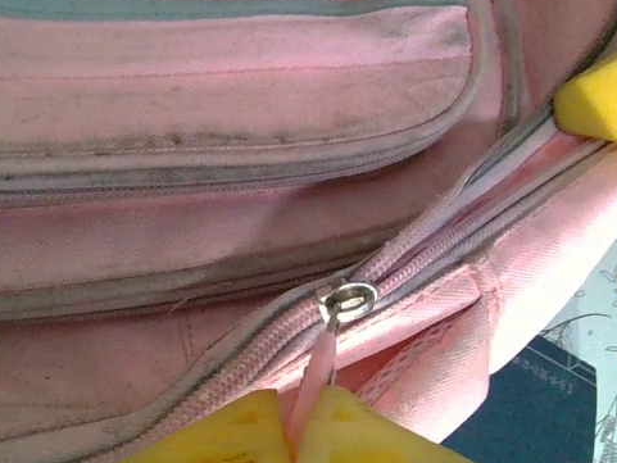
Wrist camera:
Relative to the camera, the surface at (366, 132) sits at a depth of 15.9cm.
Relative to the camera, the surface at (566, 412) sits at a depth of 22.8cm.
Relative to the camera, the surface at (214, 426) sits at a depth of 7.7cm.
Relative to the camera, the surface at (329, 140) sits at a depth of 15.4cm.
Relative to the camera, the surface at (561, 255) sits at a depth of 14.3cm.
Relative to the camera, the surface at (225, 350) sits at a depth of 11.7cm.
